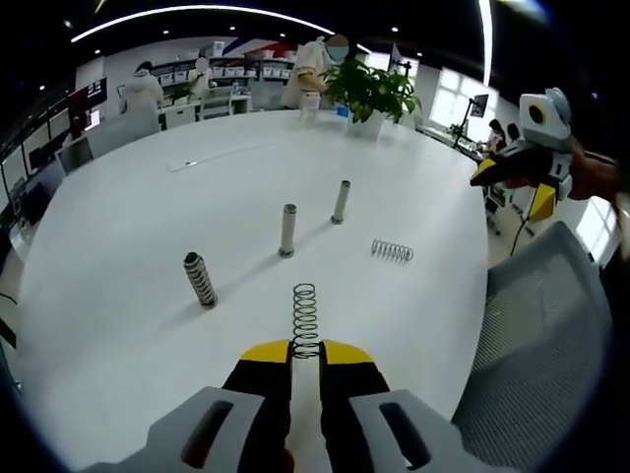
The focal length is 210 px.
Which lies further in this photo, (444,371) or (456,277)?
(456,277)

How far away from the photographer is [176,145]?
49.4 cm

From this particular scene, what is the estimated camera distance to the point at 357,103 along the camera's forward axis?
1.984 ft

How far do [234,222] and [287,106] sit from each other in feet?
5.015

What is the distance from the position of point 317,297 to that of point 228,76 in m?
5.525

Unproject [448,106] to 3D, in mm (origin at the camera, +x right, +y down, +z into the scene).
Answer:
(3382, -3399, 3382)

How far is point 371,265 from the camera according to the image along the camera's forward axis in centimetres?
22.7

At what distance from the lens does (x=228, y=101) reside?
89.50 inches

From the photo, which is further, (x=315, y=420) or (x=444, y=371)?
(x=444, y=371)

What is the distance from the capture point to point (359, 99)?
0.594m

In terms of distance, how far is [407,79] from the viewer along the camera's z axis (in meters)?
0.506

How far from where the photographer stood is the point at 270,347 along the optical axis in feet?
0.316

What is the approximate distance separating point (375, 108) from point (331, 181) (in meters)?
0.509

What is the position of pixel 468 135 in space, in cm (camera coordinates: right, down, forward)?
(205.4, -143.6, 183.1)

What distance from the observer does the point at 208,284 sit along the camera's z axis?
150 mm

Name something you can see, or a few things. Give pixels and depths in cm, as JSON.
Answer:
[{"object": "held spring", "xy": [306, 314], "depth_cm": 17.4}, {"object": "fitted spring", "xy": [202, 285], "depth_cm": 14.4}]

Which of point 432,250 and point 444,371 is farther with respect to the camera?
point 432,250

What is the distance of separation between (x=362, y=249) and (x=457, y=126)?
13.736ft
